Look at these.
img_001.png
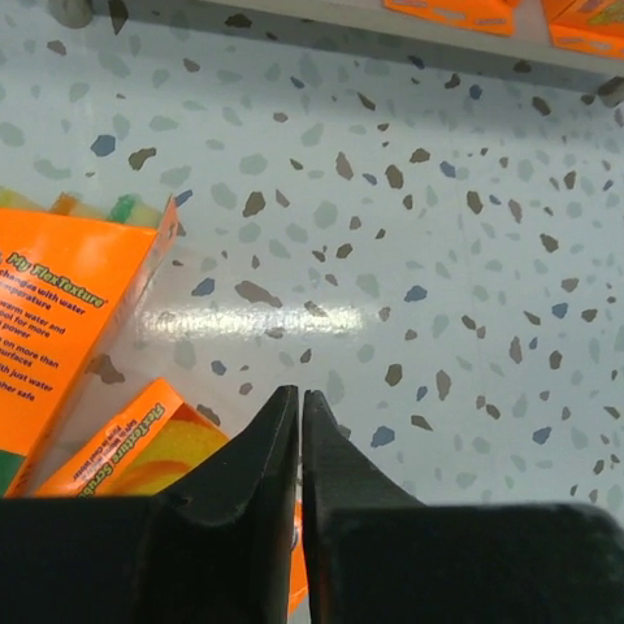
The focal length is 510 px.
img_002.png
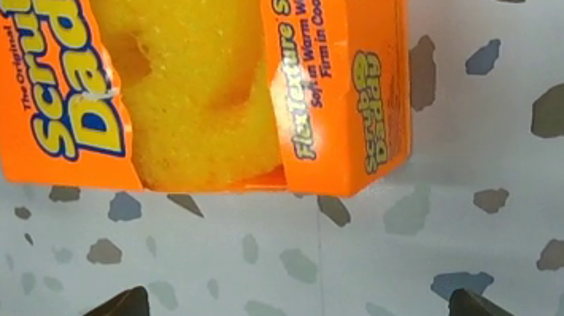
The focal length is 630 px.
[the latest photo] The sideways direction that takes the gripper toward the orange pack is left.
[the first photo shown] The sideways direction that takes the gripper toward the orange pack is left.
